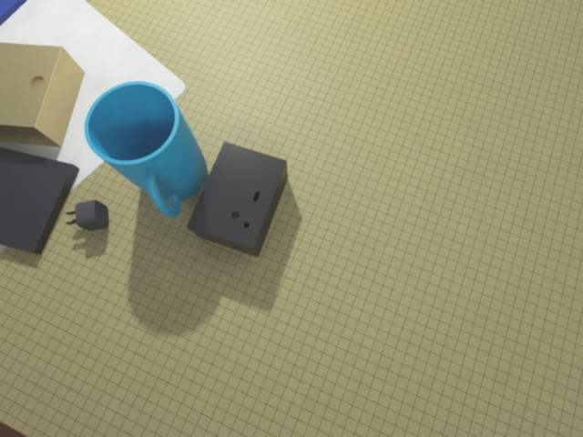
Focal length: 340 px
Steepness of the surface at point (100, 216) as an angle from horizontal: 90°
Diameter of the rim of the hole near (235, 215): 0.4 inches
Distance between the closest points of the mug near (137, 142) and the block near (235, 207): 0.7 inches
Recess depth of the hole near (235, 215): 0.2 inches
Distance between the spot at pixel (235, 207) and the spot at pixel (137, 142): 6.2 inches
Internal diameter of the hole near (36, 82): 0.8 inches
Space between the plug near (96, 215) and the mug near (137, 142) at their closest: 2.0 inches
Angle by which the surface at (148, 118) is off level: 89°
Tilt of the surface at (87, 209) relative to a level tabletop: 0°
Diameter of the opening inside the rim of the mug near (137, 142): 3.4 inches
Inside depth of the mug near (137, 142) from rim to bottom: 4.8 inches
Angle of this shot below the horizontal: 74°
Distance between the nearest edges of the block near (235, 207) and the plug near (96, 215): 4.6 inches
